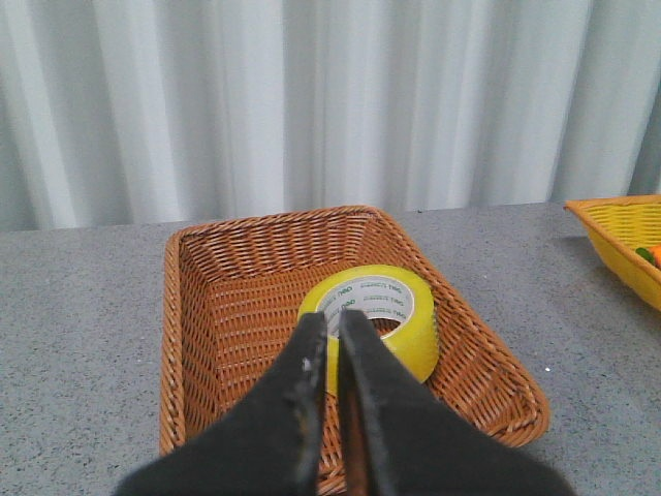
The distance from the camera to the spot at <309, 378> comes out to 0.082 metres.
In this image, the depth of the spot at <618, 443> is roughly 0.380 metres.
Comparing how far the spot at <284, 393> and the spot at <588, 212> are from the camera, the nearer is the spot at <284, 393>.
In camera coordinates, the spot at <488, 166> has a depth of 0.773 metres.
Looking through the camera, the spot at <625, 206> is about 0.614 metres away.
